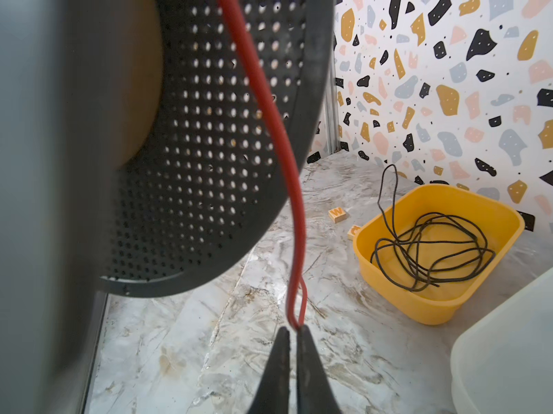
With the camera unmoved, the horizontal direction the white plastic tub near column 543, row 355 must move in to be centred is left.
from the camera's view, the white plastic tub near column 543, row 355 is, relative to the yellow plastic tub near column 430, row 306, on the right.
